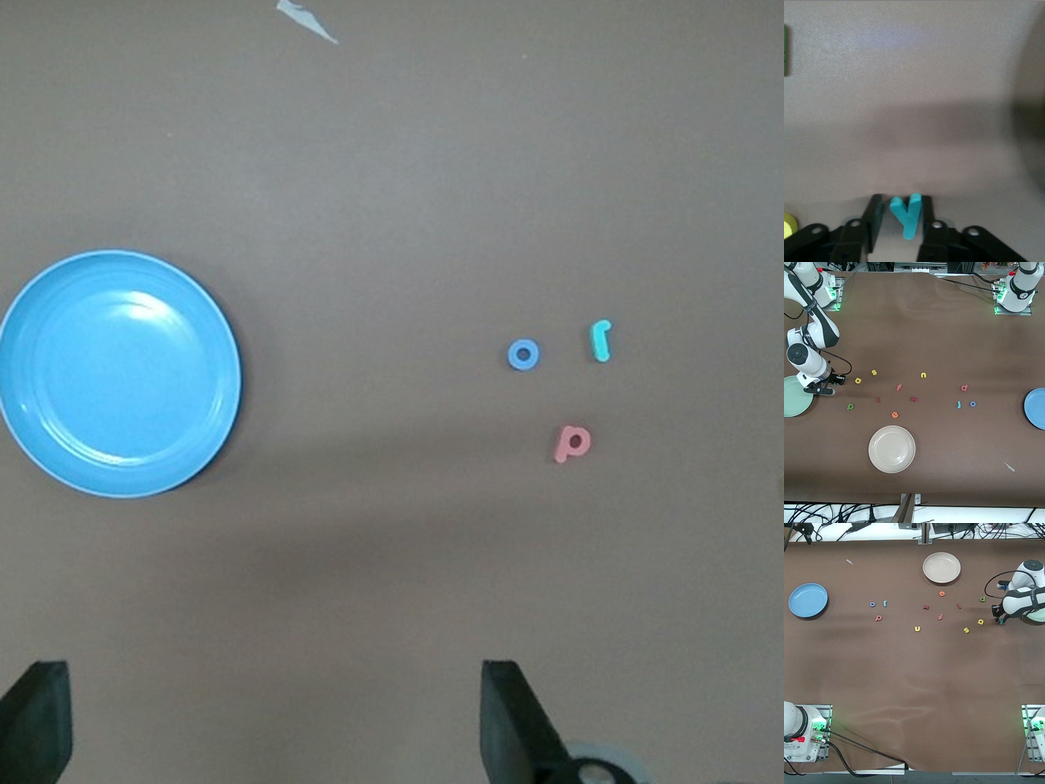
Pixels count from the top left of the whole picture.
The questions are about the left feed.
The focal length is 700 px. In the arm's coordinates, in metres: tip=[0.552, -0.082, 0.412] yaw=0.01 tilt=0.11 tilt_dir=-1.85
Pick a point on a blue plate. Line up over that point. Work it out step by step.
Blue plate: at (114, 373)
Going straight down, the gripper lands at: (324, 391)
Error right in the picture ≈ -0.172 m
Error up in the picture ≈ 0.021 m
Picture right, in the arm's axes = (cos(yaw), sin(yaw)) = (cos(0.01), sin(0.01)) = (1.000, 0.010)
Picture up, in the arm's axes = (-sin(yaw), cos(yaw)) = (-0.010, 1.000)
Move = error right × picture right + error up × picture up = -0.172 × (1.000, 0.010) + 0.021 × (-0.010, 1.000) = (-0.172, 0.019) m
Goal = tip + move = (0.552, -0.082) + (-0.172, 0.019) = (0.380, -0.063) m
Length of the move = √((-0.172)² + 0.019²) = 0.173 m
Lined up to begin with (within 0.02 m)? 0.173 ≥ 0.02, so no
